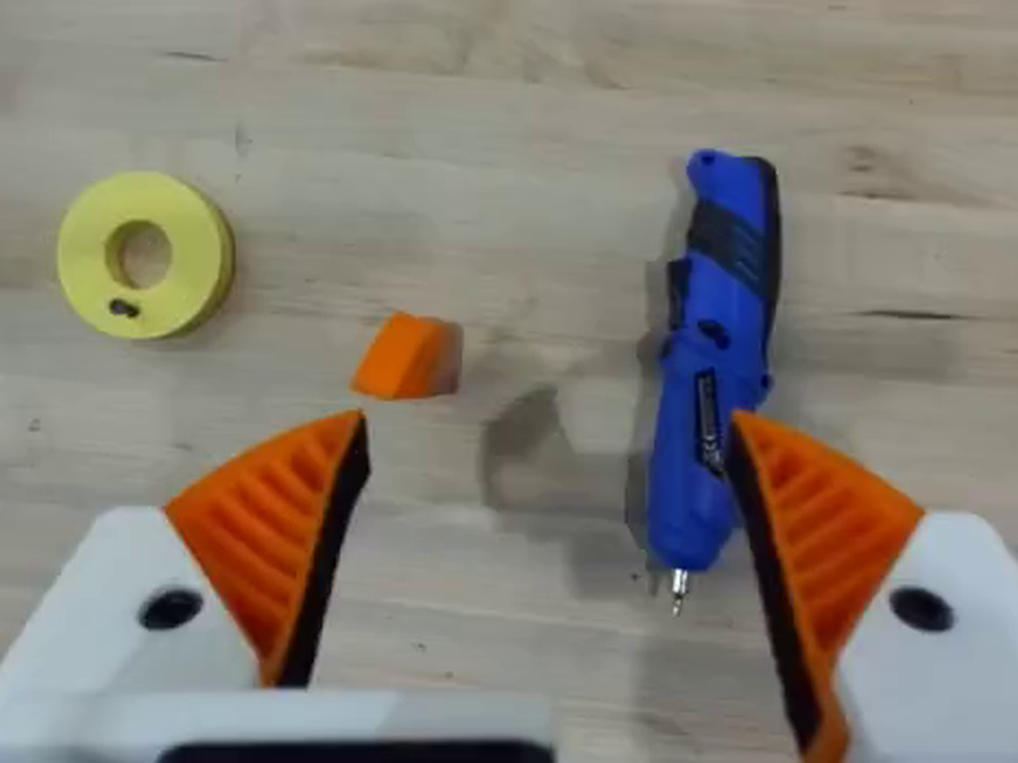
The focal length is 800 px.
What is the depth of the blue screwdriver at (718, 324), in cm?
37.7
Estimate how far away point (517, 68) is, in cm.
41.7
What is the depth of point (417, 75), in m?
0.42
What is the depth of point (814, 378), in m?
0.41
